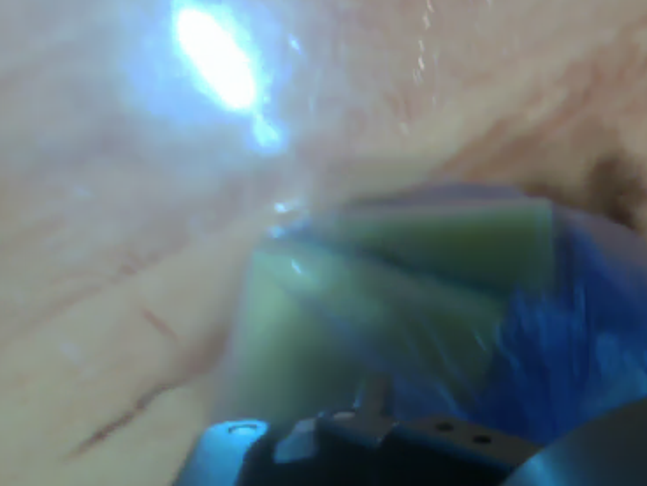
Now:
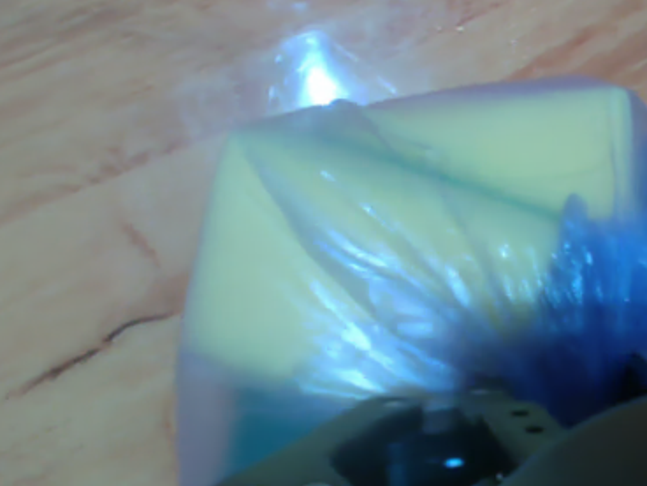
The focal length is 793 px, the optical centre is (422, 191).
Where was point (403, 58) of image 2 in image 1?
[361, 158]
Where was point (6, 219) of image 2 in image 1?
[44, 319]
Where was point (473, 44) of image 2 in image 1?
[416, 142]
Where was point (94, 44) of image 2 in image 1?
[102, 169]
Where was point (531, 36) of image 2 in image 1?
[460, 131]
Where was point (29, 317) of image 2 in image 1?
[74, 396]
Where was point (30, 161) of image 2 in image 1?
[59, 270]
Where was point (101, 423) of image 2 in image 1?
[144, 470]
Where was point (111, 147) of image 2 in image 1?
[127, 251]
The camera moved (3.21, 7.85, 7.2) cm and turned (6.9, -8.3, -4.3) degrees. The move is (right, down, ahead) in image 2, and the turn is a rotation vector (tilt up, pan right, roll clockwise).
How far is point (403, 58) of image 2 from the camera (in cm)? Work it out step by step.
Match in image 1: (361, 158)
Lens distortion: small
Without the rotation = (361, 158) rotated by (-6.9, 8.3, 4.3) degrees = (475, 254)
Disparity in y = 254 - 58 = 196 px
Pixels from centre = 254 - 191 = 63 px
Depth = (focal length * move down - pixels from centre * move ahead) / disparity = (793 * 7.85 - 63 * 7.2) / 196 = (6225.05 - 453.6) / 196 = 5771.45 / 196 = 29.4 cm
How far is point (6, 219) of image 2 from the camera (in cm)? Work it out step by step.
Match in image 1: (44, 319)
Lens distortion: small
Without the rotation = (44, 319) rotated by (-6.9, 8.3, 4.3) degrees = (158, 385)
Disparity in y = 385 - 219 = 166 px
Pixels from centre = 385 - 191 = 194 px
Depth = (focal length * move down - pixels from centre * move ahead) / disparity = (793 * 7.85 - 194 * 7.2) / 166 = (6225.05 - 1396.8) / 166 = 4828.25 / 166 = 29.1 cm
